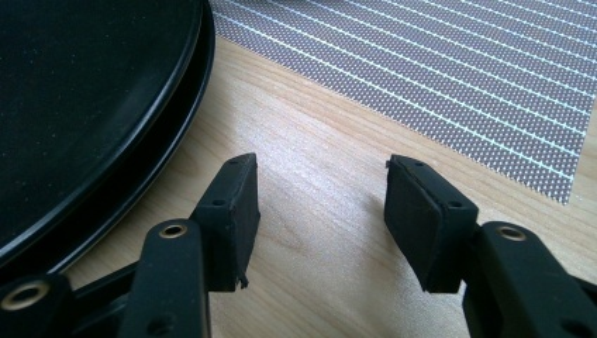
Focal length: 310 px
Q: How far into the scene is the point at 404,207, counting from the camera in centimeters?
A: around 8.3 centimeters
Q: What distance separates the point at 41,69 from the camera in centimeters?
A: around 11.8 centimeters
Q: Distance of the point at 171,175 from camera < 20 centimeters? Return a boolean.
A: true
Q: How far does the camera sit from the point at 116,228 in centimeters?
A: around 10.5 centimeters
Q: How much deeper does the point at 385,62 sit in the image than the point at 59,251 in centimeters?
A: around 6.1 centimeters
